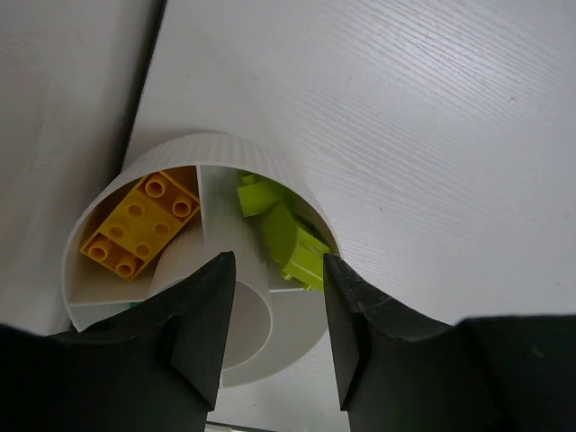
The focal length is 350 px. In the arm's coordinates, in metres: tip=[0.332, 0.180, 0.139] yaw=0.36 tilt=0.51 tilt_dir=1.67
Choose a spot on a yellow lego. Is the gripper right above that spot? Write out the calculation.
Yellow lego: pixel (158, 206)
Going straight down, the gripper lands at: (265, 207)
Offset right in the picture ≈ -0.054 m
Offset up in the picture ≈ 0.012 m
Picture right, in the arm's axes = (cos(yaw), sin(yaw)) = (cos(0.36), sin(0.36)) = (0.936, 0.352)
Picture up, in the arm's axes = (-sin(yaw), cos(yaw)) = (-0.352, 0.936)
Move = offset right × picture right + offset up × picture up = -0.054 × (0.936, 0.352) + 0.012 × (-0.352, 0.936) = (-0.055, -0.008) m
New position = tip + move = (0.332, 0.180) + (-0.055, -0.008) = (0.277, 0.172) m
Length of the move = √((-0.055)² + (-0.008)²) = 0.056 m
Lined up (within 0.02 m)? 0.056 ≥ 0.02, so no
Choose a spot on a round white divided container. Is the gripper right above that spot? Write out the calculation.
Round white divided container: pixel (279, 319)
Going straight down, the gripper lands at: (265, 207)
Offset right in the picture ≈ 0.006 m
Offset up in the picture ≈ -0.075 m
Picture right, in the arm's axes = (cos(yaw), sin(yaw)) = (cos(0.36), sin(0.36)) = (0.936, 0.352)
Picture up, in the arm's axes = (-sin(yaw), cos(yaw)) = (-0.352, 0.936)
Move = offset right × picture right + offset up × picture up = 0.006 × (0.936, 0.352) + (-0.075) × (-0.352, 0.936) = (0.032, -0.068) m
New position = tip + move = (0.332, 0.180) + (0.032, -0.068) = (0.364, 0.112) m
Length of the move = √(0.032² + (-0.068)²) = 0.075 m
Lined up (within 0.02 m)? 0.075 ≥ 0.02, so no
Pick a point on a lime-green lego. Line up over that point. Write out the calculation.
Lime-green lego: pixel (297, 251)
Going straight down, the gripper lands at: (265, 207)
Offset right in the picture ≈ 0.013 m
Offset up in the picture ≈ -0.011 m
Picture right, in the arm's axes = (cos(yaw), sin(yaw)) = (cos(0.36), sin(0.36)) = (0.936, 0.352)
Picture up, in the arm's axes = (-sin(yaw), cos(yaw)) = (-0.352, 0.936)
Move = offset right × picture right + offset up × picture up = 0.013 × (0.936, 0.352) + (-0.011) × (-0.352, 0.936) = (0.016, -0.006) m
New position = tip + move = (0.332, 0.180) + (0.016, -0.006) = (0.348, 0.174) m
Length of the move = √(0.016² + (-0.006)²) = 0.017 m
Lined up to begin with (within 0.02 m)? 0.017 < 0.02, so yes
